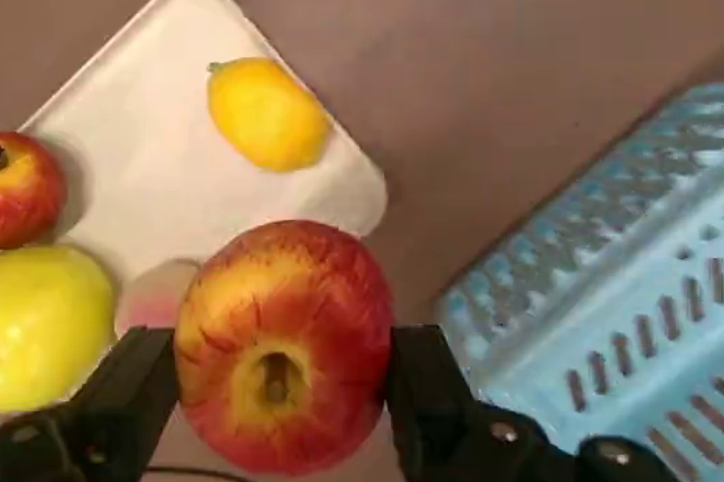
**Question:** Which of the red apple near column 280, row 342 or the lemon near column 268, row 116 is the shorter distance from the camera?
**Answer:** The red apple, by the look of it.

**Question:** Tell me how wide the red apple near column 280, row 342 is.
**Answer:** It's about 5.1 cm across.

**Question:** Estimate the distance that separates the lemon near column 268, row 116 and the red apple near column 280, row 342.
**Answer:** Roughly 21.5 cm.

